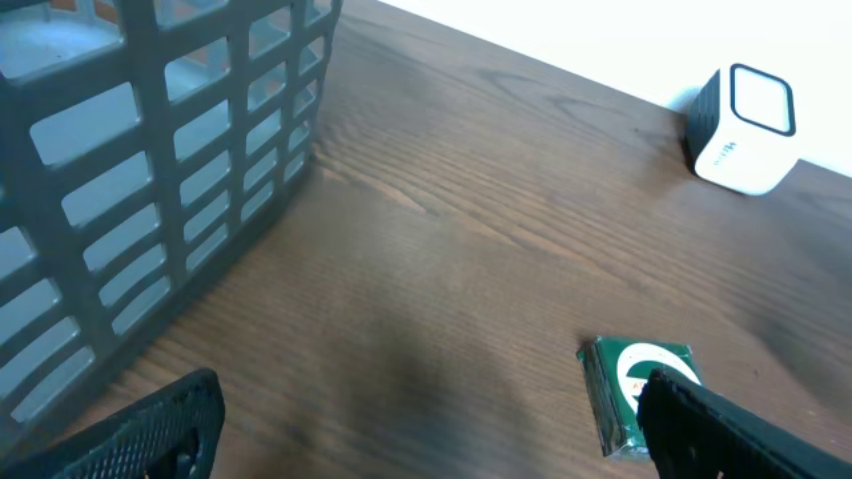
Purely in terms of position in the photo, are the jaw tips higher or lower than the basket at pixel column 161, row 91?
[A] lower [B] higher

[A] lower

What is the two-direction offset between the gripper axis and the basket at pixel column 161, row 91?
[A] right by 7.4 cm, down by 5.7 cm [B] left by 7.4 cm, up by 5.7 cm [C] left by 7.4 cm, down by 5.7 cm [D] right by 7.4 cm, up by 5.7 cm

[B] left by 7.4 cm, up by 5.7 cm

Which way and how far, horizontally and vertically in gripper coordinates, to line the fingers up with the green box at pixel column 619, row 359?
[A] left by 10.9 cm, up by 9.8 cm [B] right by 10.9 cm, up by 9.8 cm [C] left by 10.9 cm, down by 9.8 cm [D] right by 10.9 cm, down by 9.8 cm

[D] right by 10.9 cm, down by 9.8 cm

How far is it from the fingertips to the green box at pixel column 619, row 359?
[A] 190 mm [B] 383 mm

[A] 190 mm

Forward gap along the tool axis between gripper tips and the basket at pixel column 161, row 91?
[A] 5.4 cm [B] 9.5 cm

[A] 5.4 cm

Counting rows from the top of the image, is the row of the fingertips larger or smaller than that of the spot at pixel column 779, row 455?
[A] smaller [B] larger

[A] smaller

